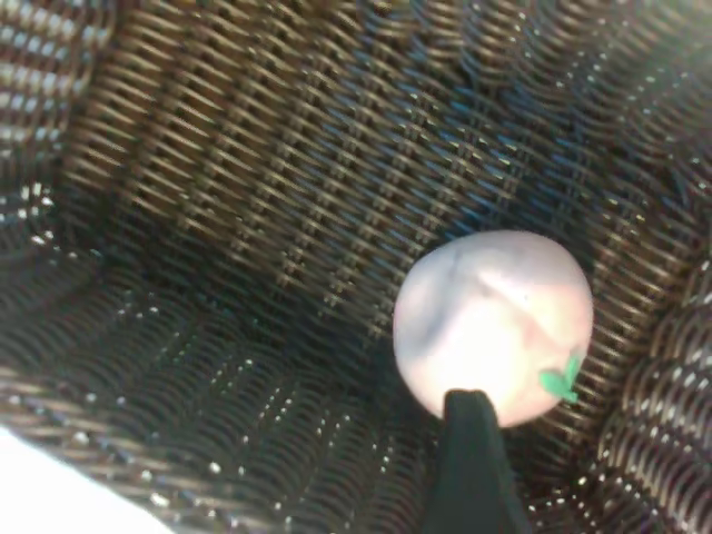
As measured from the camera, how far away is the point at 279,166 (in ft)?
0.847

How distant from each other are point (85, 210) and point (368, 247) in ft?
0.431

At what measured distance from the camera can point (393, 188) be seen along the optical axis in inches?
9.96

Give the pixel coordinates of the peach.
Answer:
(490, 317)

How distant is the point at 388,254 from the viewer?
0.253 metres

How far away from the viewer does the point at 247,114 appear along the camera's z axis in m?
0.260

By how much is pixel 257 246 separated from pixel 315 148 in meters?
0.052

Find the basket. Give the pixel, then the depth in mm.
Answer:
[224, 167], 262 mm

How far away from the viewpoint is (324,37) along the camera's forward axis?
0.252 meters

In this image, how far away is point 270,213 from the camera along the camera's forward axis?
0.850ft

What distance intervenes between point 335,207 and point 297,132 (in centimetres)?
3.7

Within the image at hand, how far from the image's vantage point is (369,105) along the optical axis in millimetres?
253

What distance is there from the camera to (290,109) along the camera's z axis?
25.6 cm

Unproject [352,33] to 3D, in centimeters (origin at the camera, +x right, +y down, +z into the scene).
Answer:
(-0.3, -9.7, 25.1)

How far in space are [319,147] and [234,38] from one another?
0.062 meters

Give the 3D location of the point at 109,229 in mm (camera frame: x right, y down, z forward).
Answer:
(-115, -12, 264)
